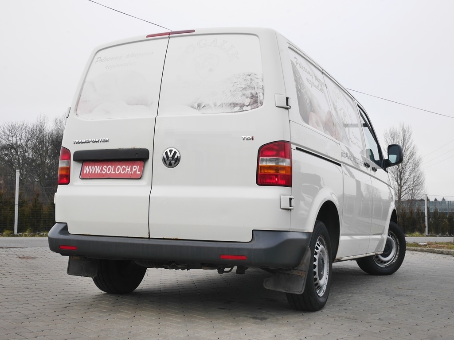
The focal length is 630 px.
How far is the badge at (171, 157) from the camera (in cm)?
409.8
